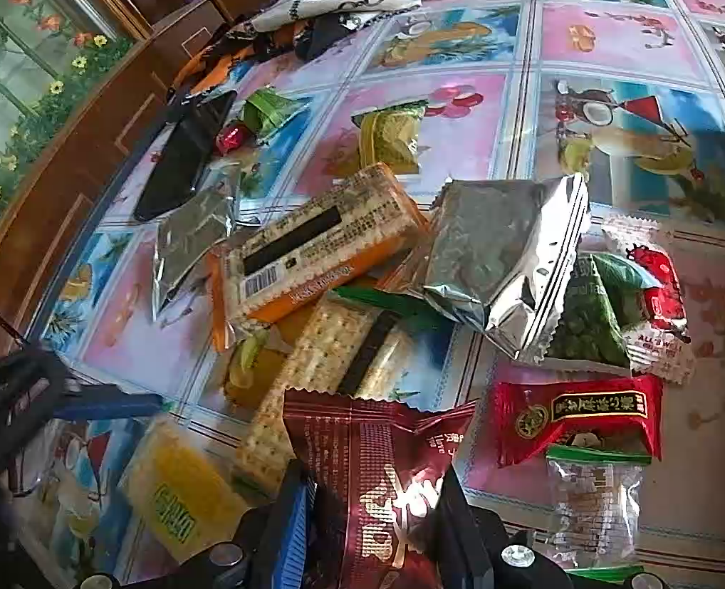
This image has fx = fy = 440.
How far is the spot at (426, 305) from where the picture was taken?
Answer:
Looks like 18 cm.
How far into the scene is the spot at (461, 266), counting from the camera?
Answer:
I'd say 17 cm.
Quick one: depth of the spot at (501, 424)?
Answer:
Somewhere near 15 cm.
